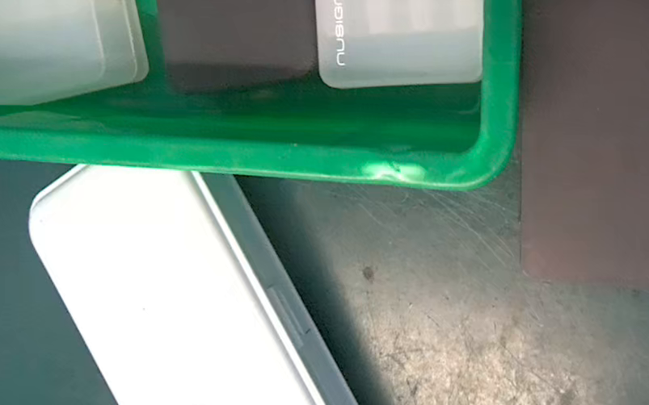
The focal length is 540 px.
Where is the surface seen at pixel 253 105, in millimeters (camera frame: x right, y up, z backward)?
(-26, 38, -232)

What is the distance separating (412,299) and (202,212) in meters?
0.10

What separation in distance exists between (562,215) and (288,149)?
10.3 centimetres

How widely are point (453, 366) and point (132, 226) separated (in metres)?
0.15

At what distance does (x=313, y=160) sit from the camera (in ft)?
0.61

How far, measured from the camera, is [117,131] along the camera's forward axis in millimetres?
220

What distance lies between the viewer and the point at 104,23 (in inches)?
10.12

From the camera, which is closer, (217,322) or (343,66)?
(343,66)

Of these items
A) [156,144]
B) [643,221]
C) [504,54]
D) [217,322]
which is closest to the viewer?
[504,54]

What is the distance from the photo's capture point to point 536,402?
23.6 cm

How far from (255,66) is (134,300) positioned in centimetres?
11.5

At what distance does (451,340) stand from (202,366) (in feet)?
0.36

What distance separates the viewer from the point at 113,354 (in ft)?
0.93

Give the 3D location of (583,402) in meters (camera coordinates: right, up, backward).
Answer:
(0.114, -0.082, -0.227)

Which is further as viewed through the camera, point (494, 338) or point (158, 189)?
point (158, 189)

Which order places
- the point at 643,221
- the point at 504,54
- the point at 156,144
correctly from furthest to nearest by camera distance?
1. the point at 156,144
2. the point at 643,221
3. the point at 504,54

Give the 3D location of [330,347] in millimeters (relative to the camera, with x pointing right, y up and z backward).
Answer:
(6, -63, -273)

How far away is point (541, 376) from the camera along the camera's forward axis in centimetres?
23.3

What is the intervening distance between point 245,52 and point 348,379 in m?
0.15

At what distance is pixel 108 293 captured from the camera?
0.28 meters

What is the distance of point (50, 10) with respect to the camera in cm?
26.5

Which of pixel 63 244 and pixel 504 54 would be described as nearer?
pixel 504 54

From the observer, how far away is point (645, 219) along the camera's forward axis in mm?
181
